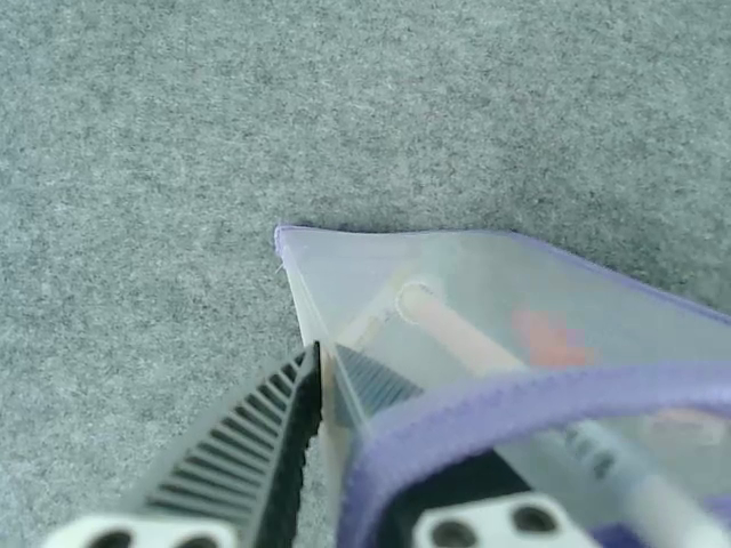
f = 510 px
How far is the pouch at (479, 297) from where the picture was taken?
approximately 10.2 inches

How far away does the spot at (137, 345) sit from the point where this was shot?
approximately 10.9 inches

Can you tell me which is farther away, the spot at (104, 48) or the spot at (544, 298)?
the spot at (104, 48)

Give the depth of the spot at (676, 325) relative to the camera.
approximately 10.3 inches

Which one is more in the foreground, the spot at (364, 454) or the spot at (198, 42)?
the spot at (364, 454)

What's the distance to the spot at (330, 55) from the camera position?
approximately 12.1 inches

